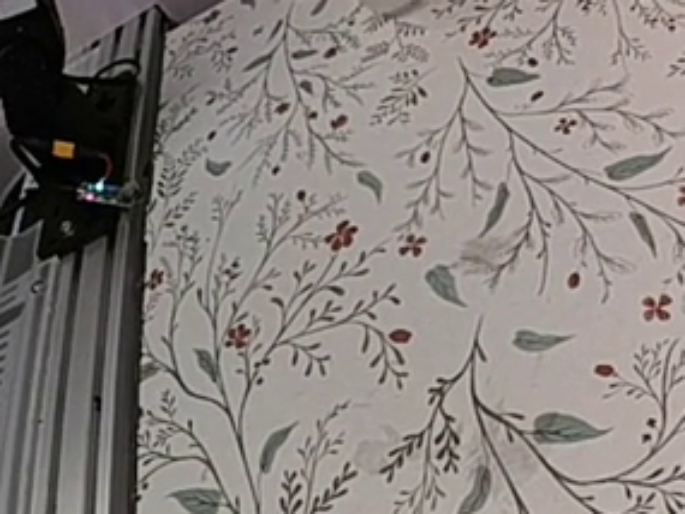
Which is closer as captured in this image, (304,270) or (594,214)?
(594,214)

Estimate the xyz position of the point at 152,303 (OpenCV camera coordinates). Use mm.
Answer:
(-114, 27, 482)

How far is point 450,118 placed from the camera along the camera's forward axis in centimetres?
46.1

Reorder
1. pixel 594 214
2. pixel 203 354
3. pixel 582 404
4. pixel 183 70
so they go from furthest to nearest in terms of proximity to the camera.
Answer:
pixel 183 70, pixel 203 354, pixel 594 214, pixel 582 404

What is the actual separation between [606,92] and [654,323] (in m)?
0.150

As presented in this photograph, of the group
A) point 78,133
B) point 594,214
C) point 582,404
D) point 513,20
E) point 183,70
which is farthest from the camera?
point 183,70

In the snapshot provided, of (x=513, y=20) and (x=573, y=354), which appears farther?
(x=513, y=20)

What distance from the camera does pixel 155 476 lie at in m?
0.397

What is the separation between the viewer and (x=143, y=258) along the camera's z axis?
52.0 centimetres

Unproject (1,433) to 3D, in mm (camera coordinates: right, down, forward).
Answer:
(-213, 108, 474)

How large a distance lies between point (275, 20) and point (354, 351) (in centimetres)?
34.3

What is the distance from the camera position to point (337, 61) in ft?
1.822

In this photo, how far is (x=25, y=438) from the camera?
45.9 centimetres

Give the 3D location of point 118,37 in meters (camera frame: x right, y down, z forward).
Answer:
(-0.220, -0.218, 0.770)

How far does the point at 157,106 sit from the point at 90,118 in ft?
0.218

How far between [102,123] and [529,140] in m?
0.337

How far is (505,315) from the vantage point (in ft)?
1.186

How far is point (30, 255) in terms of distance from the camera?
0.586 metres

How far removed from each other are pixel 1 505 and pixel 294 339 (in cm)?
20.3

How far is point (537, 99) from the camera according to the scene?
43.9 cm

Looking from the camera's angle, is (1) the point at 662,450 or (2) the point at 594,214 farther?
(2) the point at 594,214

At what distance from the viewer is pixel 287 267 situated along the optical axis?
44.7 centimetres

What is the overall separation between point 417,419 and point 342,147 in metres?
0.199
